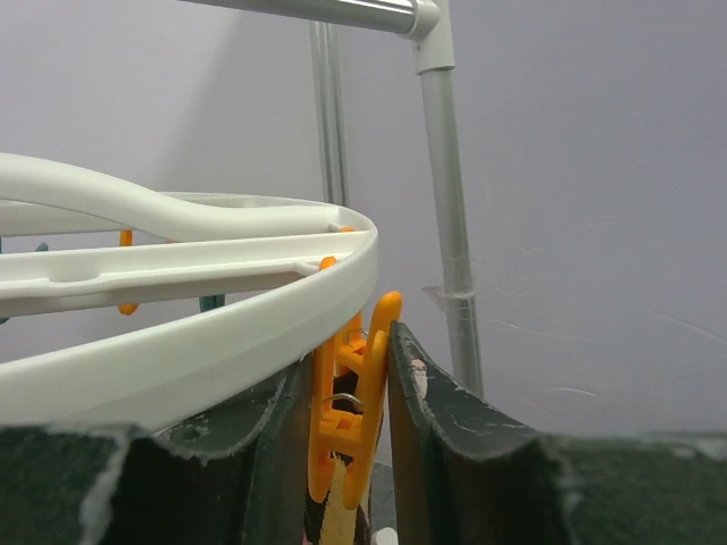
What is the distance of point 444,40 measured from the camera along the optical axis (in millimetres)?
320

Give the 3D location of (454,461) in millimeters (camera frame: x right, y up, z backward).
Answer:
(9, -19, -50)

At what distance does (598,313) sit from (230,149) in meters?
0.501

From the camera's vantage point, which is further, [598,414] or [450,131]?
[598,414]

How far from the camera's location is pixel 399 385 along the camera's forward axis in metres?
0.103

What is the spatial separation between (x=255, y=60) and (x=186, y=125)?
0.478 ft

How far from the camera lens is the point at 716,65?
1.582ft

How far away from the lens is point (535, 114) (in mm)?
589

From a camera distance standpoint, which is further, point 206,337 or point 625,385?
point 625,385

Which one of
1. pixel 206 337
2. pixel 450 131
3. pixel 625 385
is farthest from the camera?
pixel 625 385

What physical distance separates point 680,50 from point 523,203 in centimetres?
22.0

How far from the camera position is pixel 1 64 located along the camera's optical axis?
1.457ft

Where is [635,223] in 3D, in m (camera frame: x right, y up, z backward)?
(0.302, 0.055, -0.546)

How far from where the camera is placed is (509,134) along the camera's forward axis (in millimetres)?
612

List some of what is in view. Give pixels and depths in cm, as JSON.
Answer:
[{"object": "orange clothespin", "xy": [354, 397], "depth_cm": 14.4}]

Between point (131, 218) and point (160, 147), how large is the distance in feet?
1.339

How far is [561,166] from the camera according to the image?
582 mm

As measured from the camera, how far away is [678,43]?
49.6 cm
